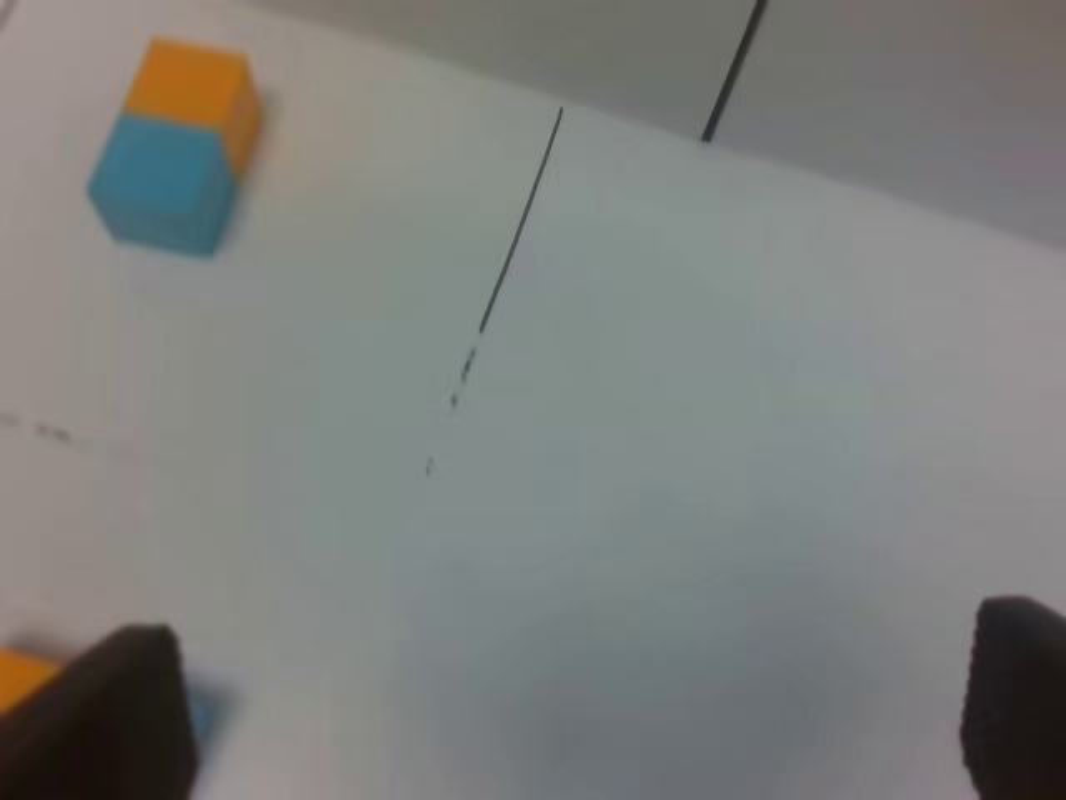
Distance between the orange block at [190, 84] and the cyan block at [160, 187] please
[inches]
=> 2.0 in.
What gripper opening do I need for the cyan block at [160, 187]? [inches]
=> 2.2 in.
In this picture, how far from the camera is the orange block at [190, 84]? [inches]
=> 16.4 in.
